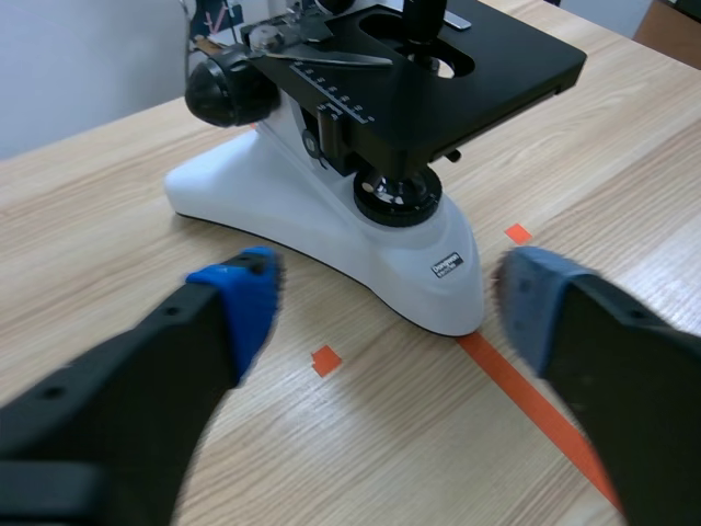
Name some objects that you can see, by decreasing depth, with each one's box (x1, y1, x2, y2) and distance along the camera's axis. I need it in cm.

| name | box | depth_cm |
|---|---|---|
| brown cardboard box | [633, 0, 701, 69] | 81.8 |
| orange tape | [505, 224, 532, 245] | 39.7 |
| orange tape | [312, 345, 342, 377] | 32.2 |
| orange tape | [457, 333, 620, 510] | 30.4 |

